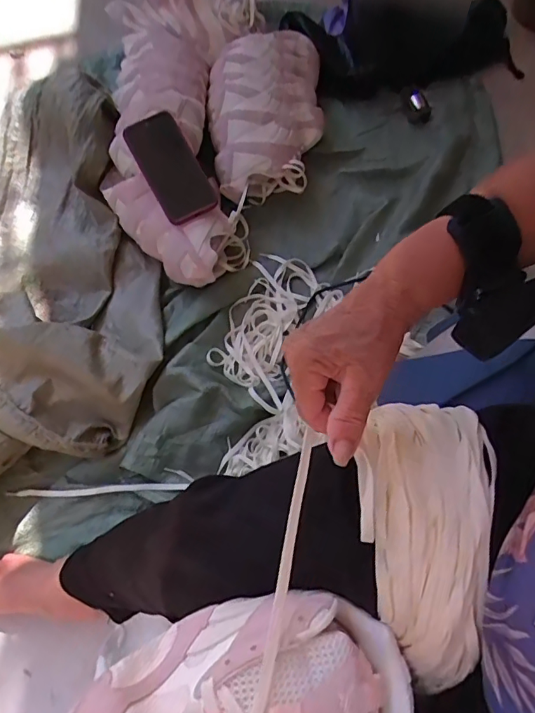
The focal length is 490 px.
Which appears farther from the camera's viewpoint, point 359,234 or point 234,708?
point 359,234

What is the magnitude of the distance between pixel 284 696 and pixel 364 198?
0.714m

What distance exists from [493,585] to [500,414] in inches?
5.28

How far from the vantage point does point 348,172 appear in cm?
88.9

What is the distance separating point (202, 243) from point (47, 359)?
27.5 centimetres

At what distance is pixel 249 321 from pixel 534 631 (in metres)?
0.583

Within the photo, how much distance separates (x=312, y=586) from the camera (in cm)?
35.5

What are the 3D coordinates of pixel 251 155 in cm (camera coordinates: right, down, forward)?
(-2.5, -32.3, 78.0)

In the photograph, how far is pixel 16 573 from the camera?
661 millimetres

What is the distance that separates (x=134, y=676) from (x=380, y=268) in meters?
0.307

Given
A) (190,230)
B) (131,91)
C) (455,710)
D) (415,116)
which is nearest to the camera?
(455,710)

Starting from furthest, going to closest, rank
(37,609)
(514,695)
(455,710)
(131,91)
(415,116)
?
(415,116) → (131,91) → (37,609) → (455,710) → (514,695)

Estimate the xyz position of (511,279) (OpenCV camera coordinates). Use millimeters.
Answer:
(151, -47, 301)

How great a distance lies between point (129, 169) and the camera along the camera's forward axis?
77.2 centimetres

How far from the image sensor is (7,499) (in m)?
0.725

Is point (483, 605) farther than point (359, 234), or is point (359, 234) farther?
point (359, 234)

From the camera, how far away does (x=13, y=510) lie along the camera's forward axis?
2.352 ft

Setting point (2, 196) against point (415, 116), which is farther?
point (415, 116)

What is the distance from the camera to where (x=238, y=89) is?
0.811m

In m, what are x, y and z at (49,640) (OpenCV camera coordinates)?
(-0.296, 0.385, 0.659)

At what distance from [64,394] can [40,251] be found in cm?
26.8

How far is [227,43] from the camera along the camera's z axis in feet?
2.799

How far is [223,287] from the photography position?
812mm
